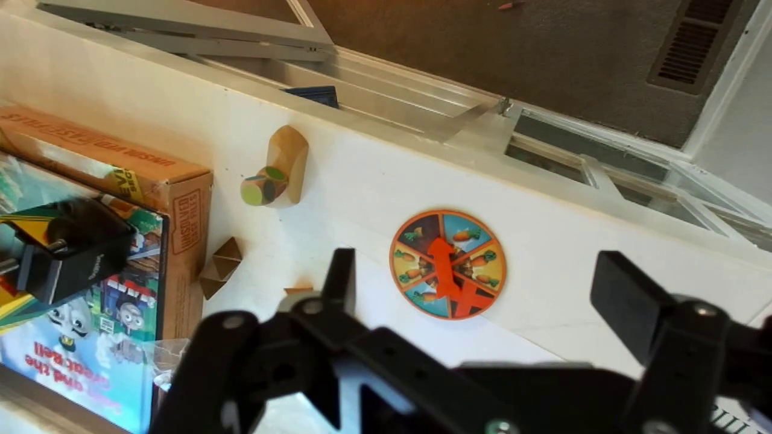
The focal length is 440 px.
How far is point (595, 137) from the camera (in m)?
1.093
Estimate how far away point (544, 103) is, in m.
1.272
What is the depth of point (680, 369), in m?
0.086
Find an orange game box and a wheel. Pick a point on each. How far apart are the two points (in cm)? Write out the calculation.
Orange game box: pixel (186, 211), depth ≈ 38.4 cm
Wheel: pixel (485, 265), depth ≈ 35.1 cm
Gap in the image plane ≈ 25.6 cm
Depth gap = 38.4 - 35.1 = 3.3 cm
Total distance = sqrt(gap in the image plane^2 + depth gap^2) = sqrt(25.6^2 + 3.3^2) = 25.8 cm
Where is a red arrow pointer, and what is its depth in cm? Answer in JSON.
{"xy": [444, 270], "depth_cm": 35.7}
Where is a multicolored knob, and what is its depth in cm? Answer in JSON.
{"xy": [265, 186], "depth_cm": 32.4}
